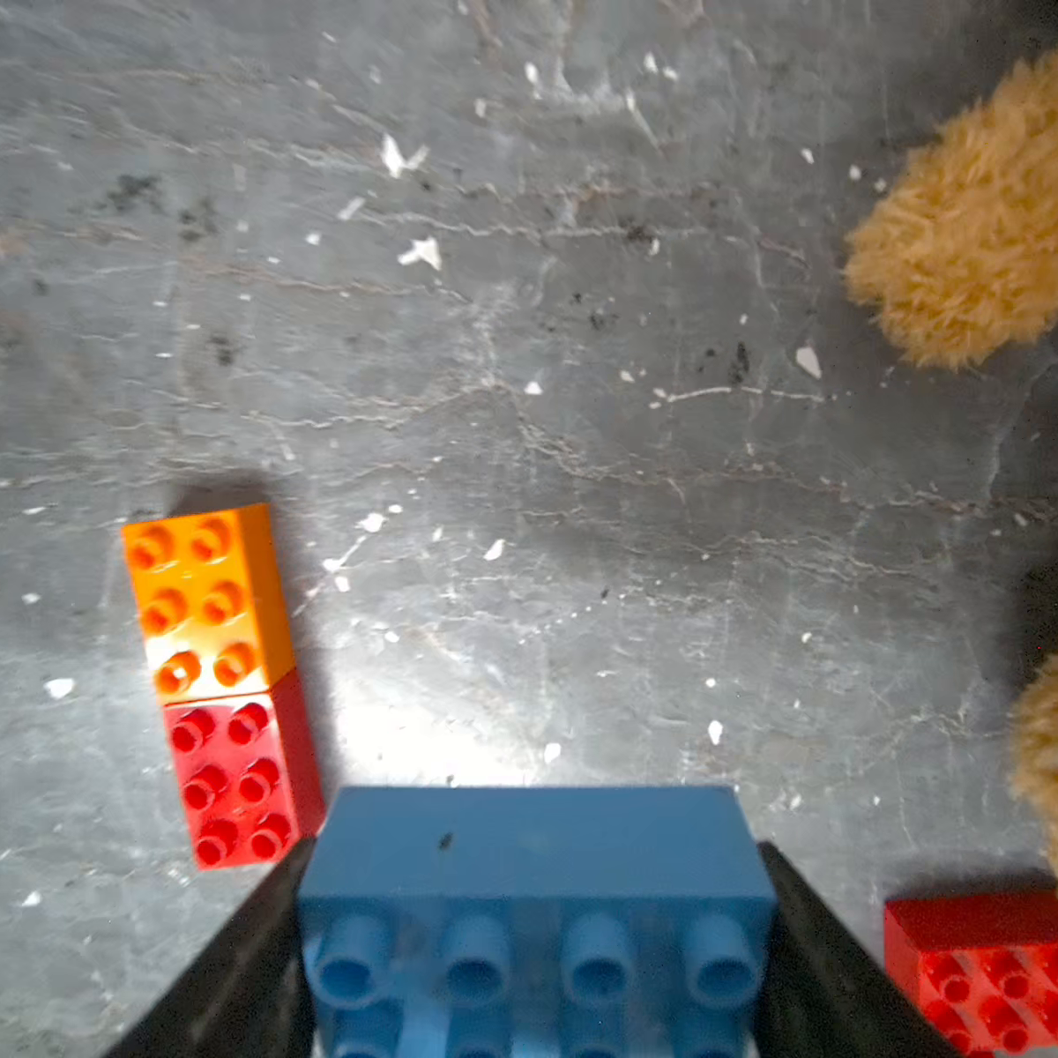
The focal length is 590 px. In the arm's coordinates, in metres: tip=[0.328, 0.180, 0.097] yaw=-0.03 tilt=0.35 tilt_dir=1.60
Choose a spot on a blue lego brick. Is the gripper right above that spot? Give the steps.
Blue lego brick: pixel (532, 924)
Where the gripper would land: (547, 869)
Error right in the image ≈ -0.001 m
Error up in the image ≈ 0.007 m, ignoring height (the point only appears below the landing spot because of the viewpoint)
Image right, in the arm's axes = (cos(yaw), sin(yaw)) = (cos(-0.03), sin(-0.03)) = (1.000, -0.030)
Image up, in the arm's axes = (-sin(yaw), cos(yaw)) = (0.030, 1.000)
Move = error right × image right + error up × image up = -0.001 × (1.000, -0.030) + 0.007 × (0.030, 1.000) = (-0.001, 0.007) m
New position = tip + move = (0.328, 0.180) + (-0.001, 0.007) = (0.327, 0.187) m
Length of the move = √((-0.001)² + 0.007²) = 0.007 m
Lined up (within 0.02 m)? 0.007 < 0.02, so yes
